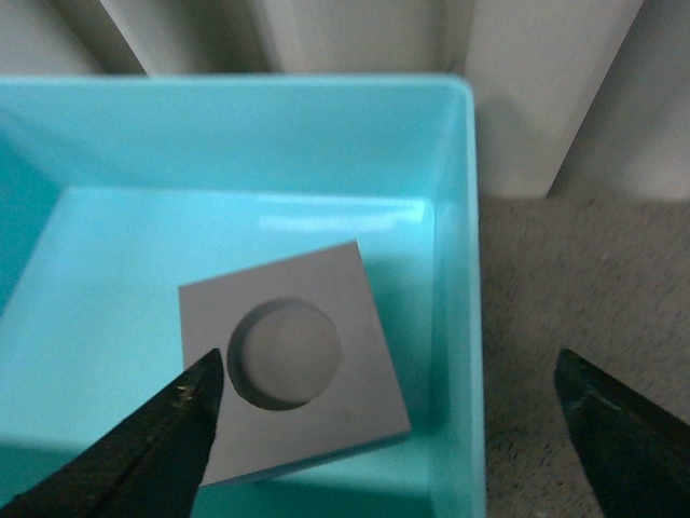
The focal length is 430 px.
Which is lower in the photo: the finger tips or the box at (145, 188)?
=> the finger tips
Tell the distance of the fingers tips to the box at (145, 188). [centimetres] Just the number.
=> 30.3
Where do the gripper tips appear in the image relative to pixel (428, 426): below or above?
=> above
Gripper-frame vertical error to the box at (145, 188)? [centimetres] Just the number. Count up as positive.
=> -4.8
